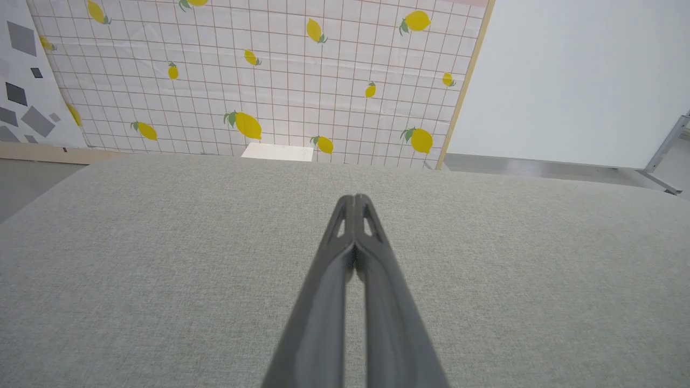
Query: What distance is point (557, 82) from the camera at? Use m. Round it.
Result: Point (557, 82) sits about 0.99 m away.
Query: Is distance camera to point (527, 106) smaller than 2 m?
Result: yes
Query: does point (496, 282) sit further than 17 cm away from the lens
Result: yes
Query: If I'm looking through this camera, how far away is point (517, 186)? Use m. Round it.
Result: Looks like 0.40 m.
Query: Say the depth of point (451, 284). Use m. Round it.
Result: 0.23 m.
